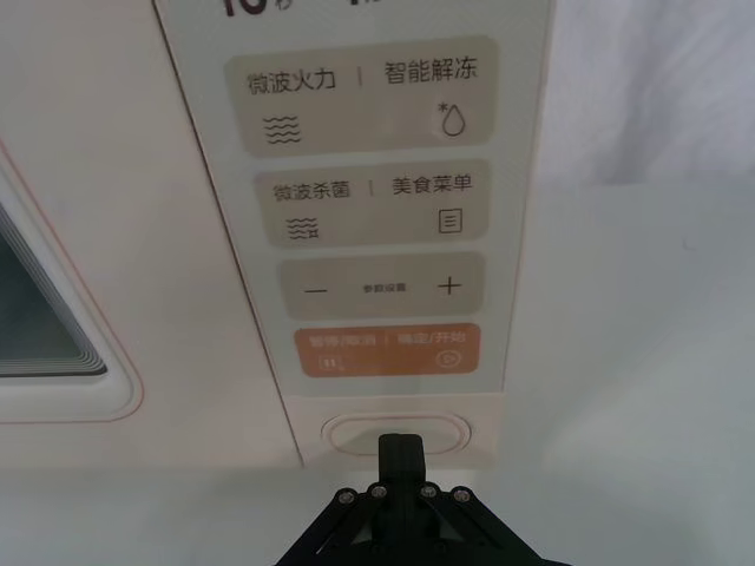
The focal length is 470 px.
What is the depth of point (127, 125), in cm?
10.8
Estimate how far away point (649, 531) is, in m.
0.184
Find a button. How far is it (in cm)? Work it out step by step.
Position in the image: (433, 283)
Endpoints: (284, 291), (484, 283)
Apparent size = sqrt((484 - 284)^2 + (291 - 283)^2) = 200 px
Real size: about 5.8 cm
Depth = focal length * real size / apparent size = 470 * 5.8 / 200 = 13.6 cm
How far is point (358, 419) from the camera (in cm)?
17.3
